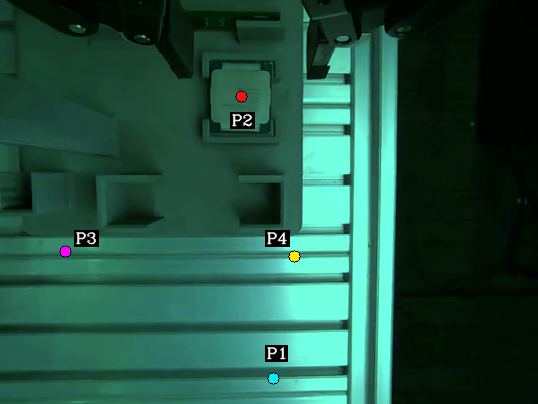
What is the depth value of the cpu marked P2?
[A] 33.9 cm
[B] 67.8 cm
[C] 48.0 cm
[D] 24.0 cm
[D] 24.0 cm
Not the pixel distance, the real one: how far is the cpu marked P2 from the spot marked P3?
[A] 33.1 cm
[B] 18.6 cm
[B] 18.6 cm
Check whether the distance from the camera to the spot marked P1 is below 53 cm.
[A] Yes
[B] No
[A] Yes
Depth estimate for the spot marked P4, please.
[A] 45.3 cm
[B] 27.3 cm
[B] 27.3 cm
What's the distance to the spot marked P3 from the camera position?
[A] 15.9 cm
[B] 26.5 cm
[B] 26.5 cm
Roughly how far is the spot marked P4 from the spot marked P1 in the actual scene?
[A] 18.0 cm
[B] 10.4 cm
[B] 10.4 cm
